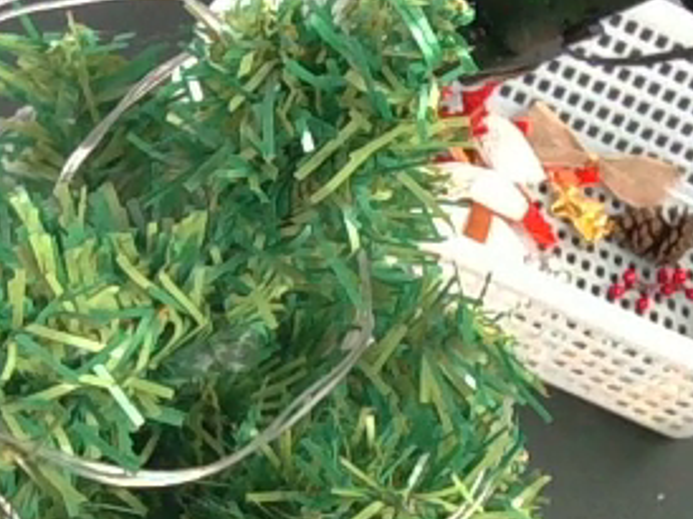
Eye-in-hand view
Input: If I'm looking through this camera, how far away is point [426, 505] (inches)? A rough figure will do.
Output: About 8 inches
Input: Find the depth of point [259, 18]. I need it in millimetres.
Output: About 175 millimetres
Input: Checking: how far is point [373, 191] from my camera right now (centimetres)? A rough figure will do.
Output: About 19 centimetres
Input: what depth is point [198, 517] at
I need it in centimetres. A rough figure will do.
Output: About 21 centimetres
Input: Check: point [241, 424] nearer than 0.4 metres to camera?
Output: Yes
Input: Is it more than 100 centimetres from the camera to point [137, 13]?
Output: No
